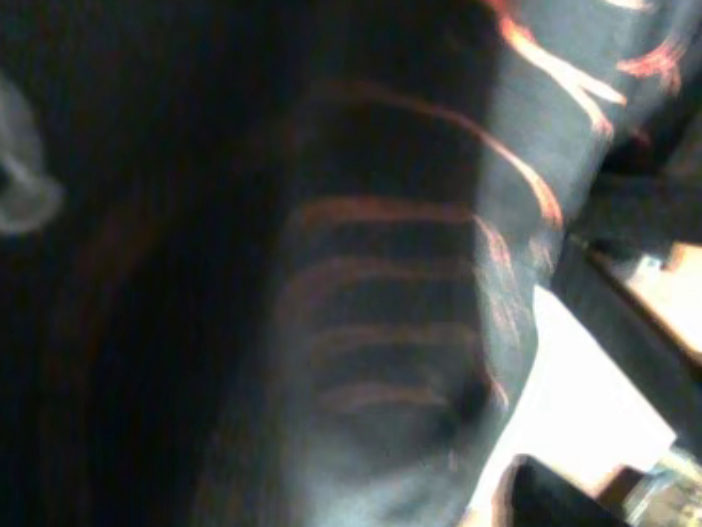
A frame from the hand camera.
Relative to the camera, pixel 646,230 sits at a depth of 12.8 cm.
Relative to the camera, pixel 294,170 sits at a depth of 9.9 cm.
Relative to the camera, pixel 63,221 sits at a depth of 7.6 cm.
Relative to the camera, pixel 394,315 sits at a depth of 12.5 cm.
